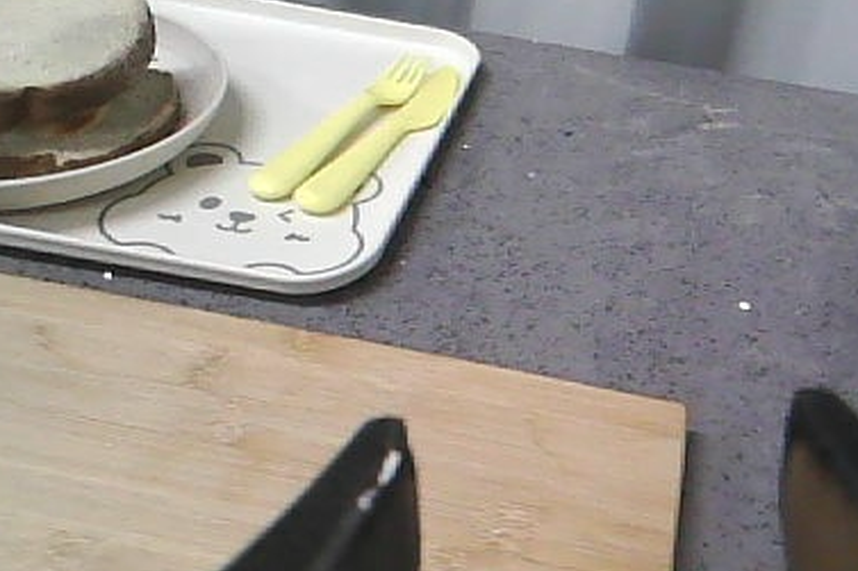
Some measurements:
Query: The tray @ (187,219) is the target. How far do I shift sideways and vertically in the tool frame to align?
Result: 0.182 m to the left, 0.120 m down
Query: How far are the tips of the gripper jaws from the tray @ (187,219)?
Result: 0.422 m
